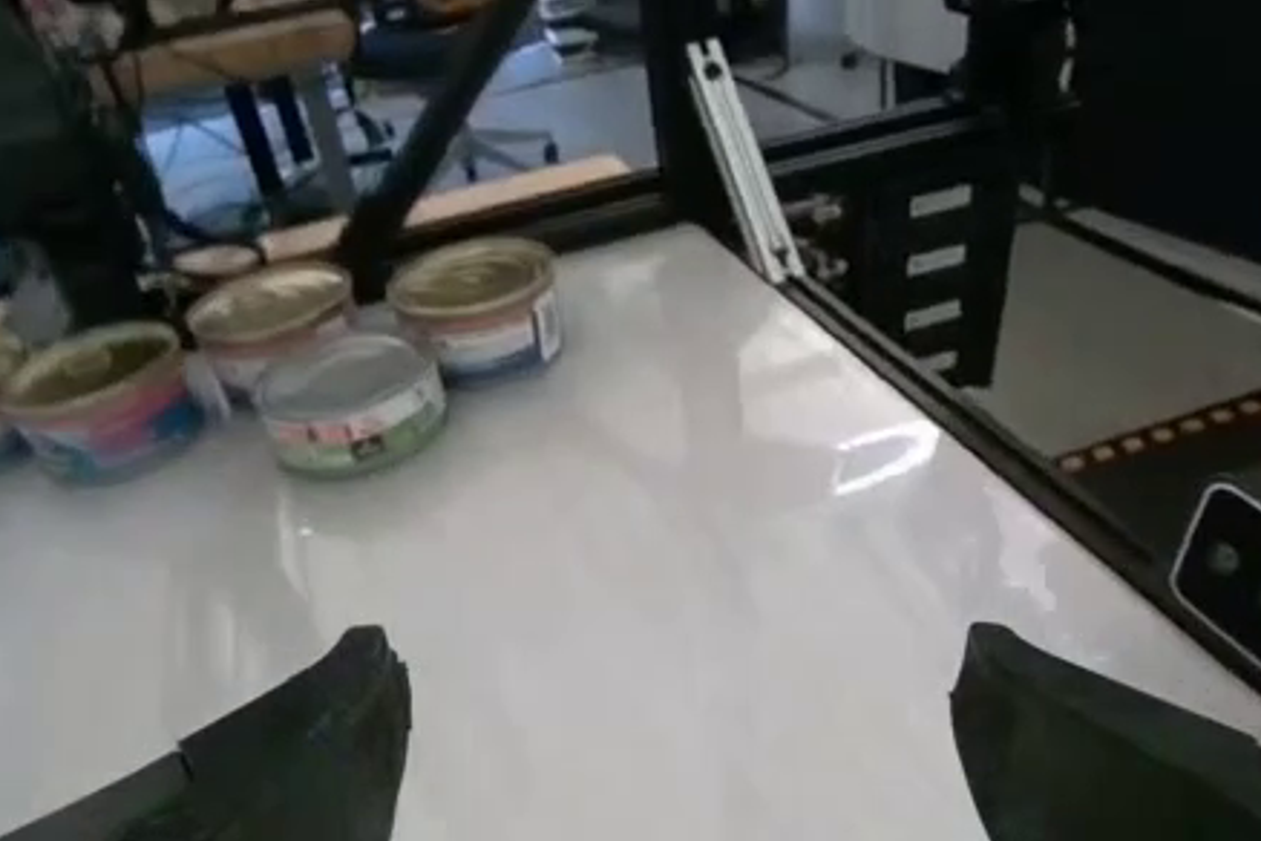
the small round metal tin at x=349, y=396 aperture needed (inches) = 3.0
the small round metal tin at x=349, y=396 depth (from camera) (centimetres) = 41.1
